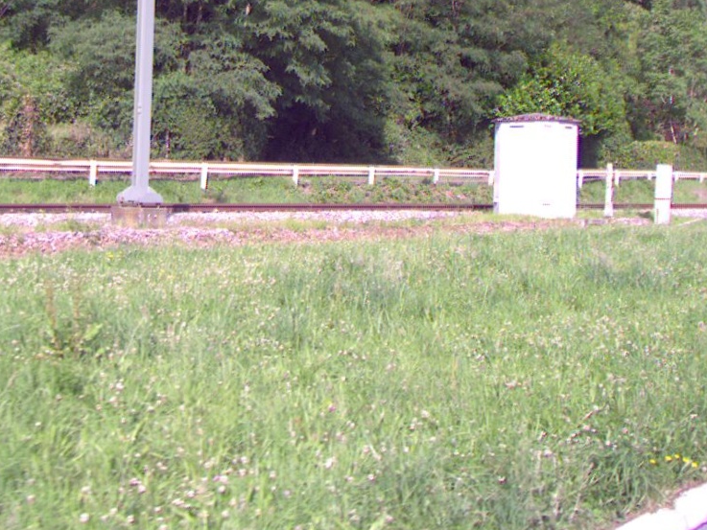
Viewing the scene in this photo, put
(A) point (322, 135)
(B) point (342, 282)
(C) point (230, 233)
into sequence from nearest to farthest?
1. (B) point (342, 282)
2. (C) point (230, 233)
3. (A) point (322, 135)

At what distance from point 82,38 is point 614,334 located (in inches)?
1019

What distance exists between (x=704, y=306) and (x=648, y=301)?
60cm

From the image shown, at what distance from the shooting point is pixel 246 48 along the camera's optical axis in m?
35.6

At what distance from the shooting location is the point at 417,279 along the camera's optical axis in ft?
33.1

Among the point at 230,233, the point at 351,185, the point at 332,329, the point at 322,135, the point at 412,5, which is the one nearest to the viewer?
the point at 332,329

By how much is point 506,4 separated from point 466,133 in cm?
612

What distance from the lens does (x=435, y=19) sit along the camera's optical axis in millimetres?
49965

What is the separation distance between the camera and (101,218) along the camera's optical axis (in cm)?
1436

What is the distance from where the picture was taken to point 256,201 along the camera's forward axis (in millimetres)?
23703

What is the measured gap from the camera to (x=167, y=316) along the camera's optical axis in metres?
7.14

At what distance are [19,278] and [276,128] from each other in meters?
32.9

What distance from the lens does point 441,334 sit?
310 inches

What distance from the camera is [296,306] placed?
27.7 feet

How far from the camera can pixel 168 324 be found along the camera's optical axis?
739 cm

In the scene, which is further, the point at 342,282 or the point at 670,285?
the point at 670,285

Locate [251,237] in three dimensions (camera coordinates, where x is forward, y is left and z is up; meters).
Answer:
(13.23, 1.41, 0.36)

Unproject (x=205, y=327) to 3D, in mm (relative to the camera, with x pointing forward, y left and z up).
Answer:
(7473, 1162, -479)

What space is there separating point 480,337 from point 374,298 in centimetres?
120

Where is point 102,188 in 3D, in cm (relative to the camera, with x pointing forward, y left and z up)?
(2362, 637, 186)

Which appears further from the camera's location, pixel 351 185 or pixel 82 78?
pixel 82 78

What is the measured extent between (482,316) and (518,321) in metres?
0.29

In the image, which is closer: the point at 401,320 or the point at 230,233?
the point at 401,320
